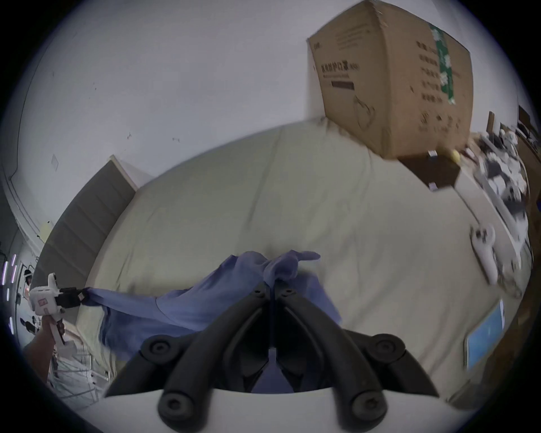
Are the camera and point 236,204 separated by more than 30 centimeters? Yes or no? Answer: Yes
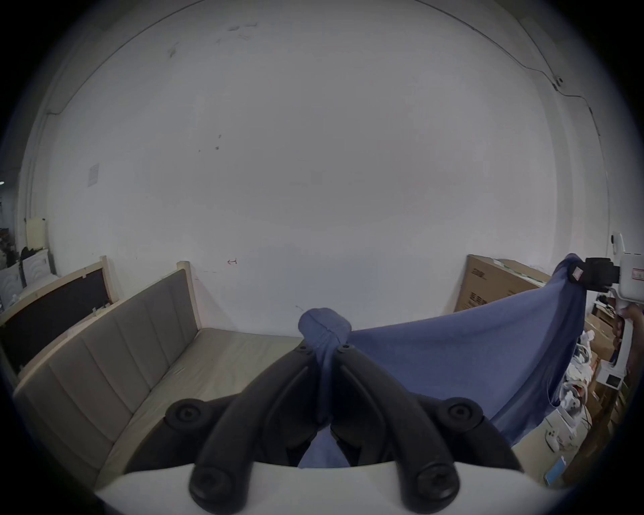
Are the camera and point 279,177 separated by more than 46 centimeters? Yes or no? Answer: Yes
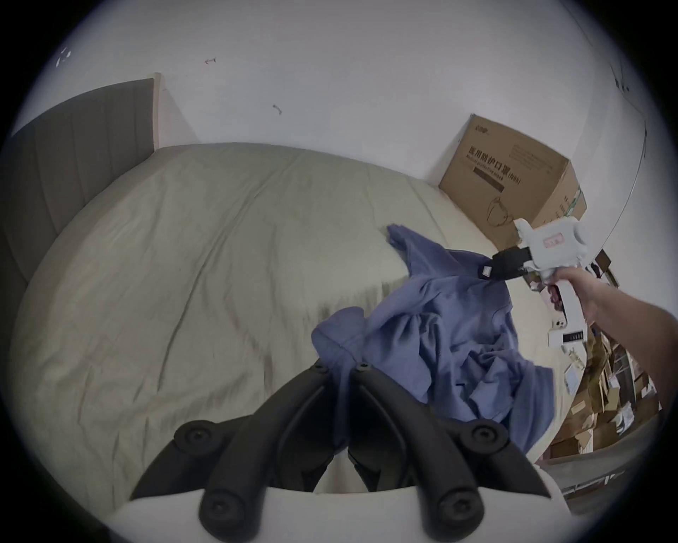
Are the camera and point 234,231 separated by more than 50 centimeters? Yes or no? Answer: No
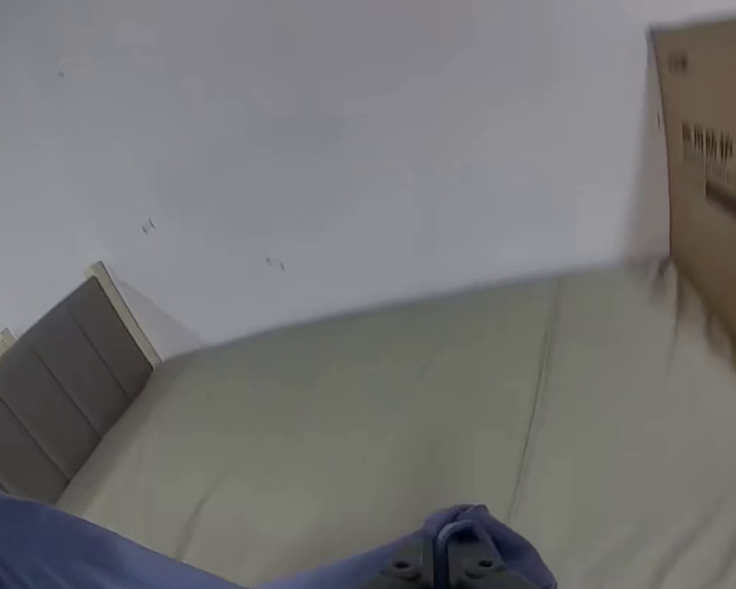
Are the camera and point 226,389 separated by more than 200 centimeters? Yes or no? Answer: No
